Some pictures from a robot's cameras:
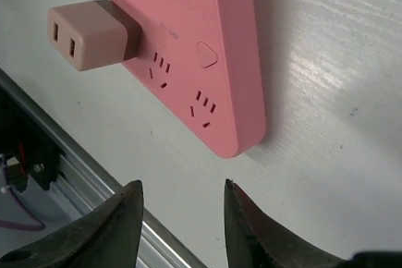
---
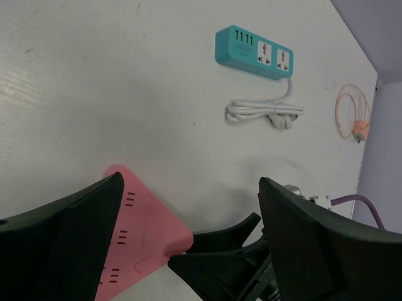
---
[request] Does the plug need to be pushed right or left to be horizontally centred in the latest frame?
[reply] Left
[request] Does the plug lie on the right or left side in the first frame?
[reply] Left
